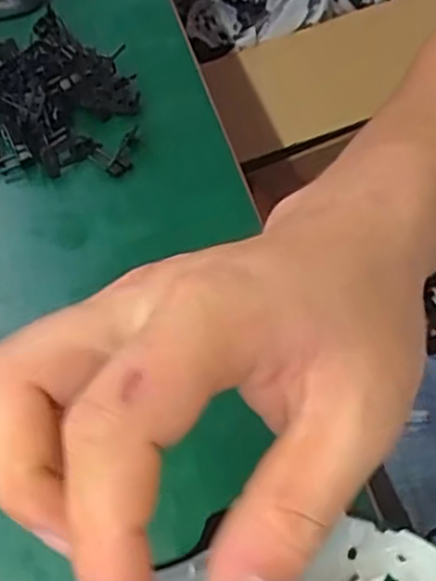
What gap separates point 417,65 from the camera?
35.4 cm

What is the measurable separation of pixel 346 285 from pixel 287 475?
0.184 ft

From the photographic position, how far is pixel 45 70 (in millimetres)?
517

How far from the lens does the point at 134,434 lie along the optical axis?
145 millimetres

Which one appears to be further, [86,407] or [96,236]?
[96,236]

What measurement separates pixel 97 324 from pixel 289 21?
3.140 feet

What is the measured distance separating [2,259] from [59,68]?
161 millimetres

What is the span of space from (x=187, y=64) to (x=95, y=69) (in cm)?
7.6

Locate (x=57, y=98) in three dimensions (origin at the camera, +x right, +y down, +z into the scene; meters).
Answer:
(-0.118, -0.139, 0.501)

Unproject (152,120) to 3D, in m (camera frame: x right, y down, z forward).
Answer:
(-0.050, -0.124, 0.512)

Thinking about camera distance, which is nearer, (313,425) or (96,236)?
(313,425)

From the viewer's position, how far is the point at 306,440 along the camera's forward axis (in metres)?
0.18

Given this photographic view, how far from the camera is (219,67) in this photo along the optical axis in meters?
1.00

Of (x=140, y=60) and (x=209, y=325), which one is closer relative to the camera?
(x=209, y=325)

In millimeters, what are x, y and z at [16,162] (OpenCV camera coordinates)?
(-148, -92, 489)

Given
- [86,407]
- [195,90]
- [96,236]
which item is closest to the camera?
[86,407]

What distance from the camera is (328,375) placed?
7.17 inches

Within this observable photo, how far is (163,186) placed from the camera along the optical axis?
48.8 cm

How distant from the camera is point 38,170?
0.49m

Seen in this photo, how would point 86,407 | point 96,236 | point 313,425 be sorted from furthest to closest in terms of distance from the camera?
point 96,236 > point 313,425 > point 86,407

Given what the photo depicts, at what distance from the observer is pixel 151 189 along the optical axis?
484 mm

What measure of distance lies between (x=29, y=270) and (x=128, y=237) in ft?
0.23

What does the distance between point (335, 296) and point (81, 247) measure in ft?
0.94
